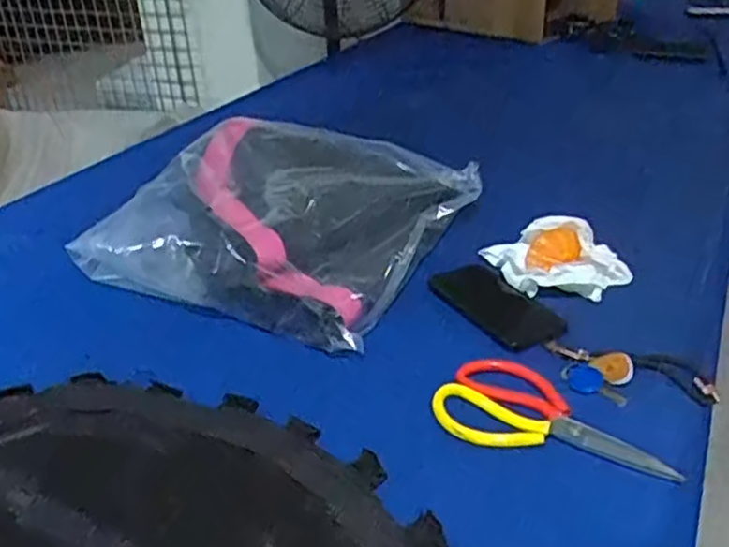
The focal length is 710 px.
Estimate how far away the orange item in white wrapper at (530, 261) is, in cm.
82.7
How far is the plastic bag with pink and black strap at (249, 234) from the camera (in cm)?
90.3
